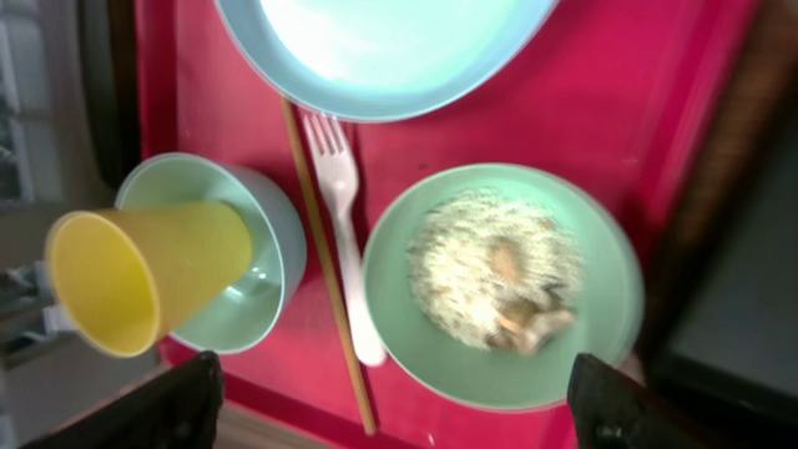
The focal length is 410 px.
To centre the yellow cup in view, should the wrist camera pan left or right?
Answer:
Left
Swiping the yellow cup away from the gripper: right or left, from the camera's view?
Answer:
Left
